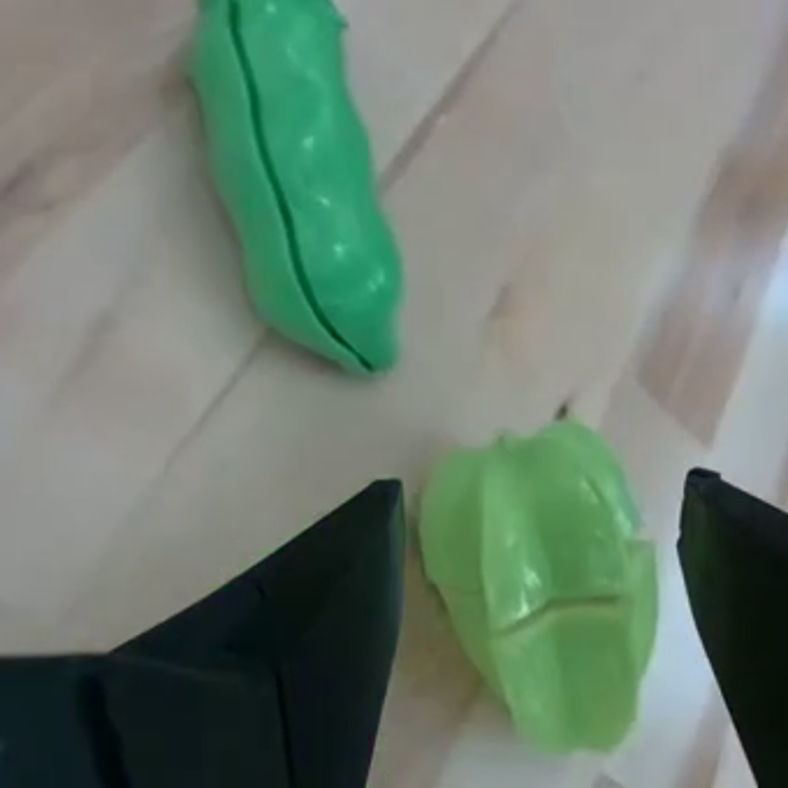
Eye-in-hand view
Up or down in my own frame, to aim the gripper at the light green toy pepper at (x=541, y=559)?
down

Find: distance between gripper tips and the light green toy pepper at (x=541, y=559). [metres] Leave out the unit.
0.043

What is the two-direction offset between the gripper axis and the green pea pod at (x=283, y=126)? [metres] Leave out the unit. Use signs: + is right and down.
-0.046, -0.052

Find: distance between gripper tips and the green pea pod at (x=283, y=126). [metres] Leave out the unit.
0.090

